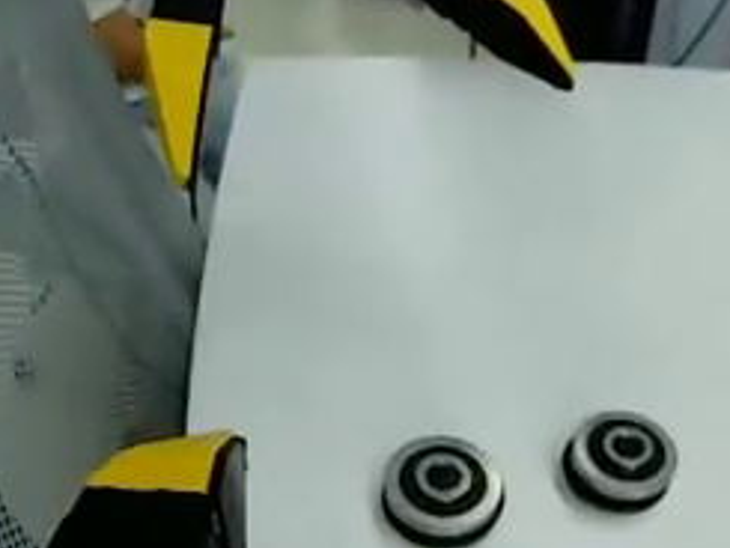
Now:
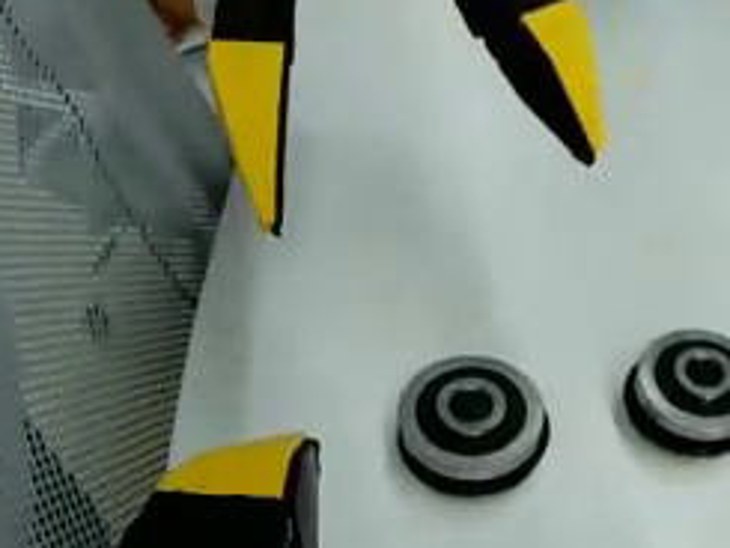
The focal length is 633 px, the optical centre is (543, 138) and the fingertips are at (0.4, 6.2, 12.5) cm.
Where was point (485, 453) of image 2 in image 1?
[455, 514]
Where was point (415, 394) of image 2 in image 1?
[397, 466]
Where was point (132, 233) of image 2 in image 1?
[73, 285]
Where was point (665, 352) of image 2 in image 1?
[596, 430]
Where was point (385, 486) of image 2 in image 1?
[372, 540]
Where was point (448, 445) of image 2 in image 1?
[424, 507]
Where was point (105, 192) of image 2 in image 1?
[49, 243]
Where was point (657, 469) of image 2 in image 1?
[592, 524]
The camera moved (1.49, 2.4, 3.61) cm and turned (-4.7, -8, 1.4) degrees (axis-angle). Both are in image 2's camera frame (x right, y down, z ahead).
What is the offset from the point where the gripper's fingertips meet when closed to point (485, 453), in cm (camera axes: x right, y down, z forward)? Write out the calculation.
Match in image 1: (455, 514)
Lens distortion: too large to triangulate
Depth by eye ≈ 15.3 cm
Right of the camera ≈ -1.5 cm
Down from the camera ≈ 8.4 cm
Offset = (right, down, depth) − fingertips = (-1.5, 8.4, 15.3) − (0.4, 6.2, 12.5) = (-1.9, 2.2, 2.8) cm
Is that point where the fingertips would close? no
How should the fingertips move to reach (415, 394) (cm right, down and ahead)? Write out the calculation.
Match in image 1: (397, 466)
Lens distortion: too large to triangulate
Depth by eye ≈ 16.9 cm
Right of the camera ≈ -3.7 cm
Down from the camera ≈ 7.4 cm
Offset = (right, down, depth) − fingertips = (-3.7, 7.4, 16.9) − (0.4, 6.2, 12.5) = (-4.1, 1.2, 4.4) cm
Is that point where the fingertips would close? no
